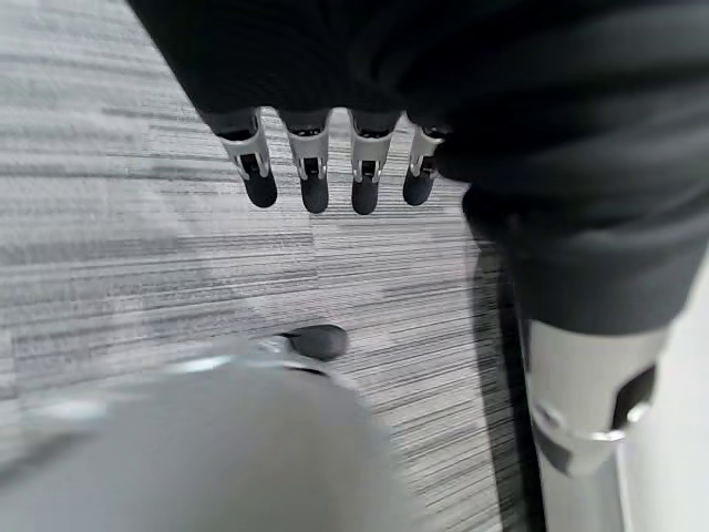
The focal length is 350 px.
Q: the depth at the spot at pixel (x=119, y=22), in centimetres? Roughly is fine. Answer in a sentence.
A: From where the picture was taken, the spot at pixel (x=119, y=22) is about 55 centimetres away.
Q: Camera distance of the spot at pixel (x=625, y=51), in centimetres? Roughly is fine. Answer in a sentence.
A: The estimated depth of the spot at pixel (x=625, y=51) from the camera is 4 centimetres.
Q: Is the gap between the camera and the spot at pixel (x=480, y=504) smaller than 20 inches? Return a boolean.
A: False
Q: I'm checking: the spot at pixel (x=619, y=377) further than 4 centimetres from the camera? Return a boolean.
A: True
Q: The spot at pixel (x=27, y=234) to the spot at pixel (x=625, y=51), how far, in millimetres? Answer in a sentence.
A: Measured in 3D, the distance from the spot at pixel (x=27, y=234) to the spot at pixel (x=625, y=51) is 684 millimetres.
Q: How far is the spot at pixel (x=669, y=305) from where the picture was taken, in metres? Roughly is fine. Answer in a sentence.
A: The spot at pixel (x=669, y=305) sits 0.06 metres from the camera.
